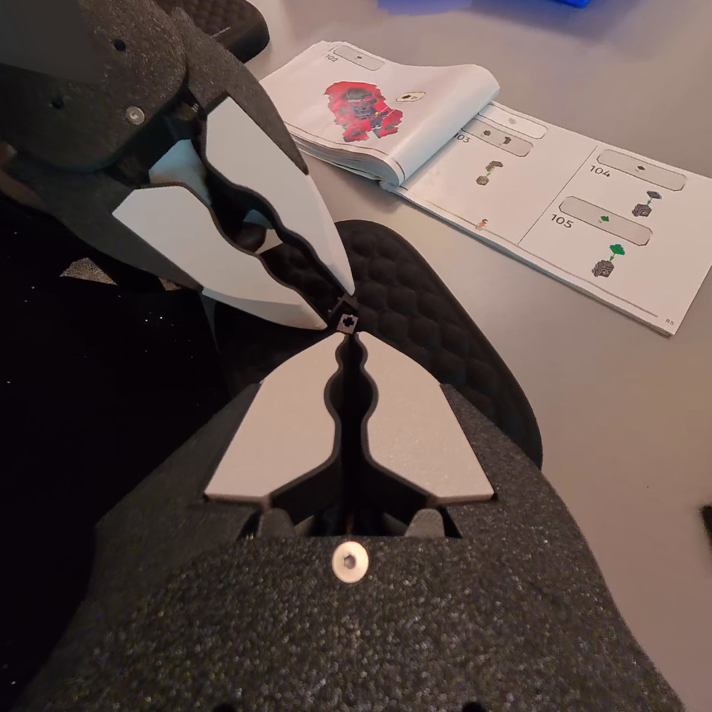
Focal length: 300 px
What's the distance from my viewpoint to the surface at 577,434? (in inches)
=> Depth: 5.6 in.
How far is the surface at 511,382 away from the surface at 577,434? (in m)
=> It's about 0.043 m.
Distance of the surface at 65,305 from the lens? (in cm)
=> Close to 19.7 cm.
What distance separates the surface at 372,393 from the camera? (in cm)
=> The surface at 372,393 sits about 9.4 cm away.
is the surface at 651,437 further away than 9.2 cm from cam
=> Yes.
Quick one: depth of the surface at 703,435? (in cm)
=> The depth is 13.9 cm.
